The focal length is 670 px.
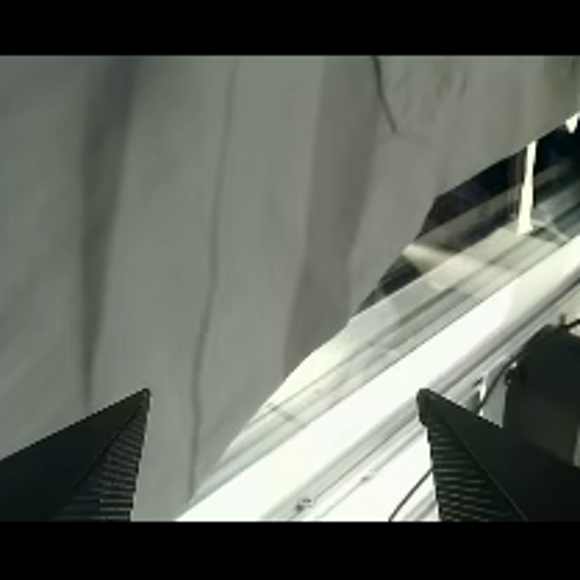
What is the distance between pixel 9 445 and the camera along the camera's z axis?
27.7 cm

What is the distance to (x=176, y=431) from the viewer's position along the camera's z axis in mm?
316

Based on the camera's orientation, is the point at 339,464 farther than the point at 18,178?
Yes

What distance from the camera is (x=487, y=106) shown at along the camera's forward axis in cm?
41.2

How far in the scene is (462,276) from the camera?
0.443 m

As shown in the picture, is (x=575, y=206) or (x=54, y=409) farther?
(x=575, y=206)

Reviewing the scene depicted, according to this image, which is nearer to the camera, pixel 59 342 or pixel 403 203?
pixel 59 342

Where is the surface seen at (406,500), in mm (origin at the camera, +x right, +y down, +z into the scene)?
(84, 153, 484)

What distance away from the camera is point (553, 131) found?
46.5cm

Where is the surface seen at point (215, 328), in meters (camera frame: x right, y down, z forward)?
(-0.037, 0.019, 0.330)

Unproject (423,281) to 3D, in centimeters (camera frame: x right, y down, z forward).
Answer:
(8.3, -0.5, 41.9)

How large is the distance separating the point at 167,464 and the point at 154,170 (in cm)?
14.1

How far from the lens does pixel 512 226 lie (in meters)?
0.464

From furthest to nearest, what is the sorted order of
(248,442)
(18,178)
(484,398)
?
(484,398) > (248,442) > (18,178)

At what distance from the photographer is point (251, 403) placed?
34.5 centimetres

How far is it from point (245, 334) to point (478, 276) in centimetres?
19.1

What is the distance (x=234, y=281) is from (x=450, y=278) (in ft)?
0.556

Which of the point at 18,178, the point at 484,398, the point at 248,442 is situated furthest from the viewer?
the point at 484,398

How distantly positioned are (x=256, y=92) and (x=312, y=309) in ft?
0.405

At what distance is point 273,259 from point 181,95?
99 millimetres

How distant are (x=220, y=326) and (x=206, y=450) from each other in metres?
0.062

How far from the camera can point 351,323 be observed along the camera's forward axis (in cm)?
38.8

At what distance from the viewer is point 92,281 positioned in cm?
28.0
